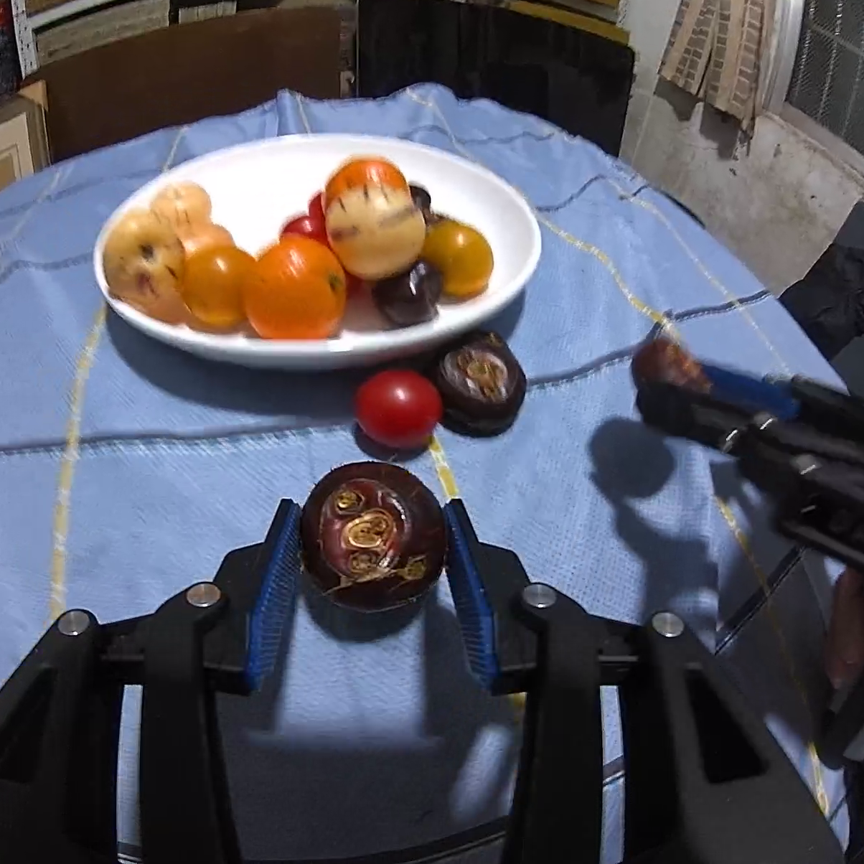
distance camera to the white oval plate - 12 in
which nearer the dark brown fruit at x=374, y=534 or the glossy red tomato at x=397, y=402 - the dark brown fruit
